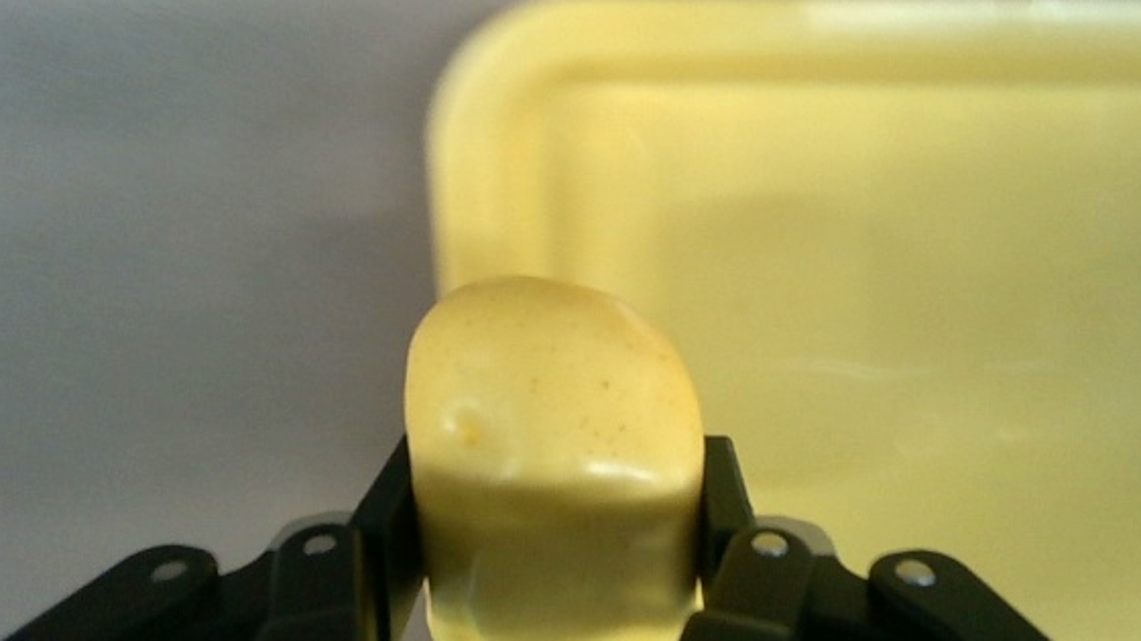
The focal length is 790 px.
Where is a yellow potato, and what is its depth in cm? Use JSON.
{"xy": [554, 412], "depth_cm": 12.3}
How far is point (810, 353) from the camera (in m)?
0.232
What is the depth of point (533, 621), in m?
0.129
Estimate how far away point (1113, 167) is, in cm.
21.7
